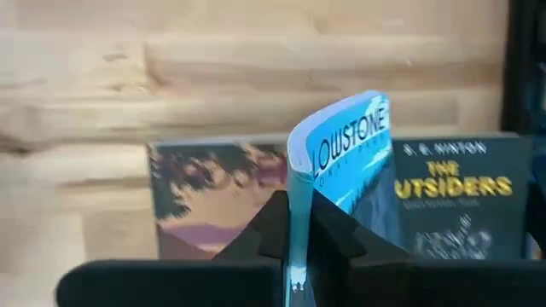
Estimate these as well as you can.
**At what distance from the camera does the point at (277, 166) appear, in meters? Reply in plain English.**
The point at (277, 166) has a depth from the camera of 0.209 meters.

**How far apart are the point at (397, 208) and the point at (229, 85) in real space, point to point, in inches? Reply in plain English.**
Going straight from the point at (397, 208) to the point at (229, 85) covers 6.7 inches.

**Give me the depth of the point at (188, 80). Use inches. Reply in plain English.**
The point at (188, 80) is at a depth of 8.4 inches.

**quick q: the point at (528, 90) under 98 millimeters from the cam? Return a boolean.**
False

